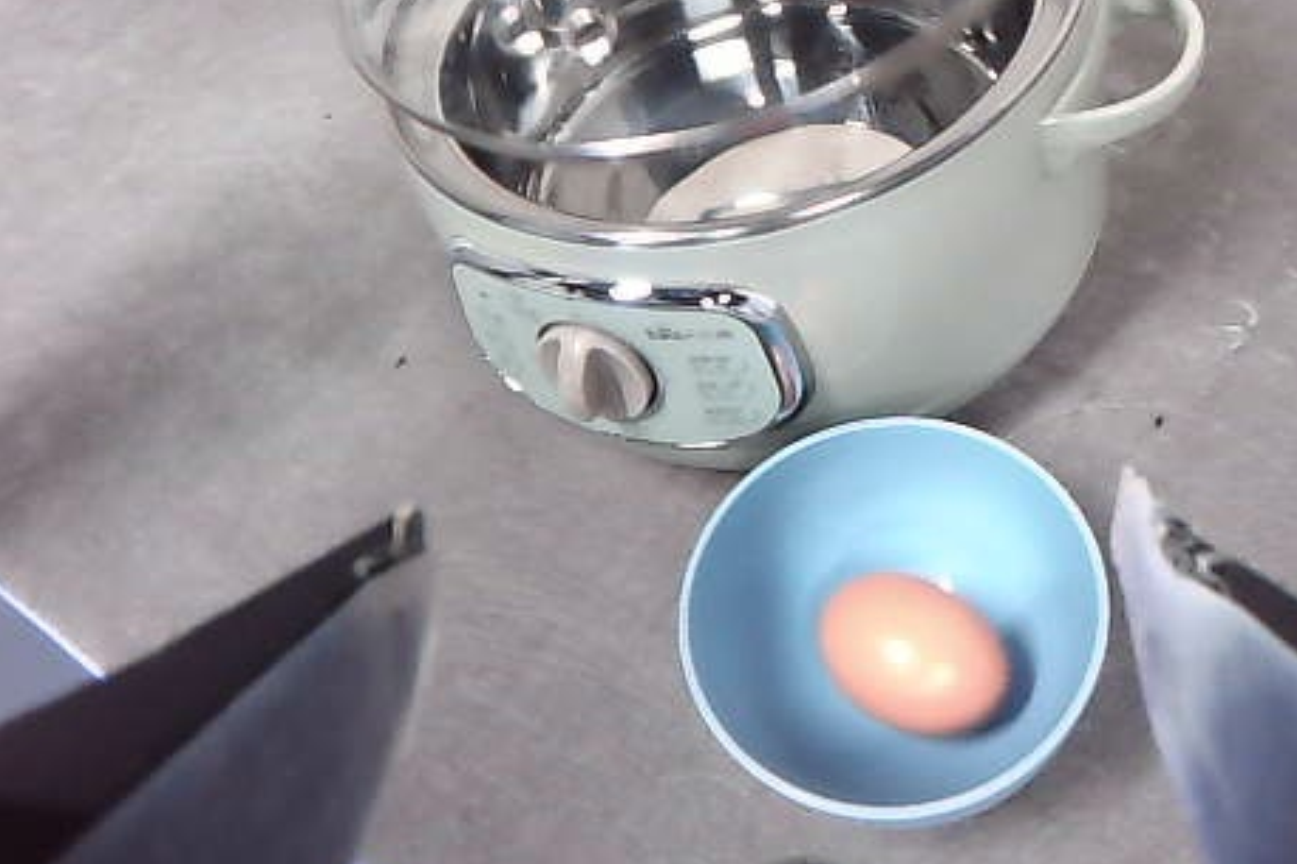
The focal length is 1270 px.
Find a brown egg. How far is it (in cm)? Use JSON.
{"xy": [918, 650], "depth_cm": 36.3}
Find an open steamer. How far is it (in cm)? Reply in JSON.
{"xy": [961, 287], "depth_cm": 38.5}
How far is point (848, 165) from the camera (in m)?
0.52
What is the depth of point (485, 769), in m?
0.40
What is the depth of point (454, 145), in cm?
41.0
